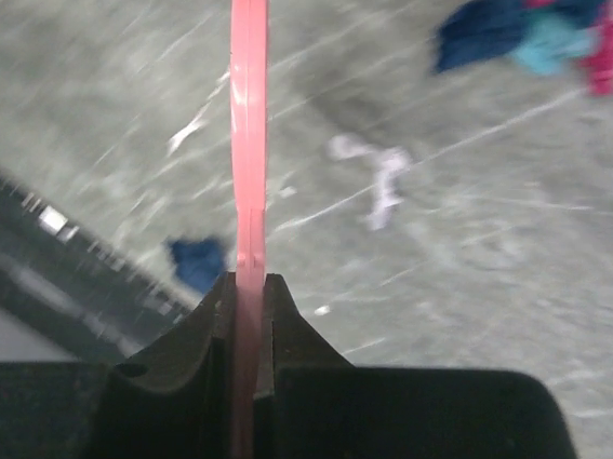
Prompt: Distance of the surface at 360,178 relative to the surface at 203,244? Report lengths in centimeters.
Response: 13.0 cm

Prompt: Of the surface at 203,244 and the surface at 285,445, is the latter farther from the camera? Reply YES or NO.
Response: NO

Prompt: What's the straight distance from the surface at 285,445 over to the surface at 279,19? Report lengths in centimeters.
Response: 30.7 cm

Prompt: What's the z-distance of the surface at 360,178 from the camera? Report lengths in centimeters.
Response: 34.2 cm

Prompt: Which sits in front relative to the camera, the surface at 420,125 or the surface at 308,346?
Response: the surface at 308,346

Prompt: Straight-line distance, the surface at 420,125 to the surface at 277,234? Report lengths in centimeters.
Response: 13.0 cm

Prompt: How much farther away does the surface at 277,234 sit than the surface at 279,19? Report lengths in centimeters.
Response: 6.4 cm

